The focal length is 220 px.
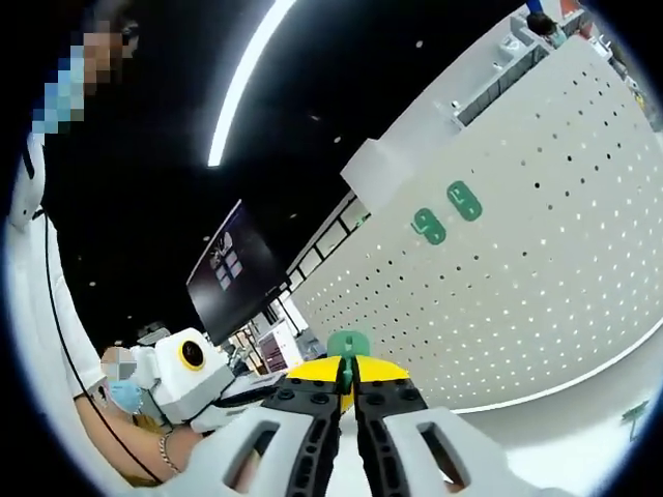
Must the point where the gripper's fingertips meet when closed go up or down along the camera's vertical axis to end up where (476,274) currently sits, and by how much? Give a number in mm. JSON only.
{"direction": "up", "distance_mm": 32}

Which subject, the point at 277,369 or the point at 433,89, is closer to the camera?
the point at 277,369

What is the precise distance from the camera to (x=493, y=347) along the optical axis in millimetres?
218

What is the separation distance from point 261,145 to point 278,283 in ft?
7.170

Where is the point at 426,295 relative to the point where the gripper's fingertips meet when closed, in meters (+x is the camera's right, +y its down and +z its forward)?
(0.096, -0.001, 0.141)

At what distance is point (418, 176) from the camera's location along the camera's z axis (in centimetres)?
22.8

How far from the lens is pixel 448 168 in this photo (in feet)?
0.664

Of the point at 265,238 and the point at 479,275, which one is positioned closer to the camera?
the point at 479,275

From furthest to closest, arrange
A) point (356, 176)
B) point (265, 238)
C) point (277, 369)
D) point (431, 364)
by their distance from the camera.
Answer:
point (356, 176)
point (277, 369)
point (265, 238)
point (431, 364)

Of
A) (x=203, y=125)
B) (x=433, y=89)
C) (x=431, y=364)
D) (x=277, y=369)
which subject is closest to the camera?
(x=431, y=364)

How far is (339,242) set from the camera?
441.6 centimetres

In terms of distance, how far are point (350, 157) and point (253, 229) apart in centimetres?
282.7

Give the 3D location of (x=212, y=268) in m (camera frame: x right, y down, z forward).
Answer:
(-0.535, 0.060, 0.780)

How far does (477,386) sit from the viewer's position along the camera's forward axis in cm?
24.6

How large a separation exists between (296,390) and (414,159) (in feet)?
9.524

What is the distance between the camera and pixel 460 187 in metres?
0.201

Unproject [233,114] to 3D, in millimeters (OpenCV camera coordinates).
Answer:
(-839, -1063, 1261)

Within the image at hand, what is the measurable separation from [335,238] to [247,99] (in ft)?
10.520

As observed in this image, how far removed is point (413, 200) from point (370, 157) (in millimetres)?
2874

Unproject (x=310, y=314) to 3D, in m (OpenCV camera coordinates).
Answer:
(-0.074, 0.134, 0.469)

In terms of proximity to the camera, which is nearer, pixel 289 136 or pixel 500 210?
pixel 500 210

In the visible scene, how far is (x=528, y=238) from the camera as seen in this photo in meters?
0.164

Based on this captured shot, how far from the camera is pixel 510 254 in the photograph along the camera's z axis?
18.3 cm

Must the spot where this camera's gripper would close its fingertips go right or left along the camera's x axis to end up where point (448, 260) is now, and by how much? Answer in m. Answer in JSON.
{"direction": "right", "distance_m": 0.110}

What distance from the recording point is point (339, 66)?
5.573ft

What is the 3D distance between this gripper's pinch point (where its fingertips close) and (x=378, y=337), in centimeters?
24.3

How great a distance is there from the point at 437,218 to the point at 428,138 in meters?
2.690
